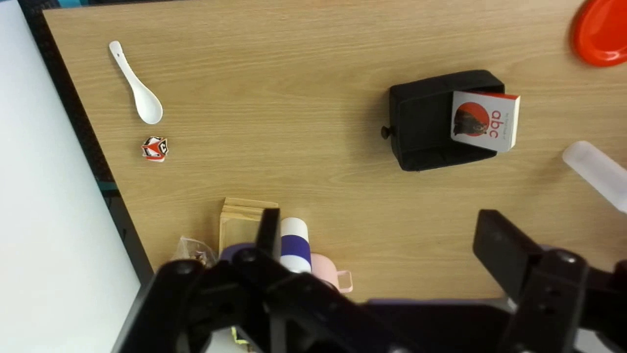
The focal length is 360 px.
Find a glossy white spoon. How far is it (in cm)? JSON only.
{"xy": [147, 102], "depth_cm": 63.3}
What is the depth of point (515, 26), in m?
0.57
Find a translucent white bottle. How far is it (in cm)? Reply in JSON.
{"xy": [597, 168], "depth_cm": 64.3}
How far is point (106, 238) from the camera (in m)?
0.85
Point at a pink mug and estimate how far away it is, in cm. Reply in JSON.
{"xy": [325, 271], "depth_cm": 82.9}
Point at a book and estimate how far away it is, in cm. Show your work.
Position in the image: (484, 116)
Endpoints: (451, 119), (517, 124)
Span in pixels = √((517 − 451)² + (124 − 119)²) = 66 px
Physical span ≈ 10.8 cm
Distance = focal length × physical span ÷ span in pixels = 360 × 10.8 ÷ 66 = 58.9 cm
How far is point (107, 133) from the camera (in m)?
0.68
